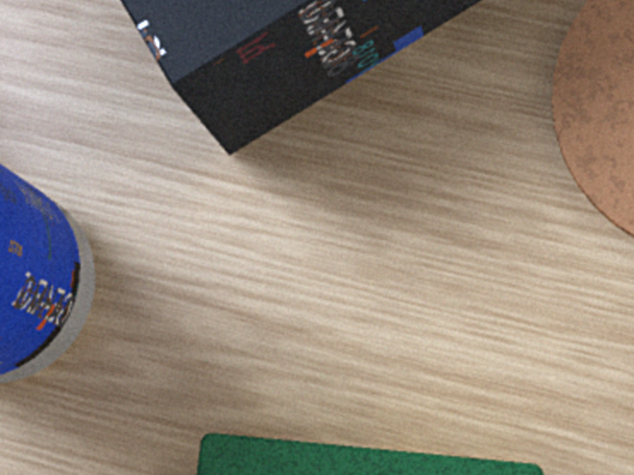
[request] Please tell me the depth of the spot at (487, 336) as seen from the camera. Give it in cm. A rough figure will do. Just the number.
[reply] 43
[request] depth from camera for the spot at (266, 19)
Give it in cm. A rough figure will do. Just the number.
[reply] 38
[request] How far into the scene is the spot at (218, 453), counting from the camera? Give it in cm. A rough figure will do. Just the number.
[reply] 40
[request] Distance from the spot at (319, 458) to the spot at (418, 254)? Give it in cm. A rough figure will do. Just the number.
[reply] 7
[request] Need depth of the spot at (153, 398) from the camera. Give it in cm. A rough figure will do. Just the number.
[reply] 44
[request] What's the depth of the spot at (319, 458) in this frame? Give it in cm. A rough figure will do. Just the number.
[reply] 40
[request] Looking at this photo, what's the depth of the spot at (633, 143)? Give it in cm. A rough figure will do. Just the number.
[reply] 43
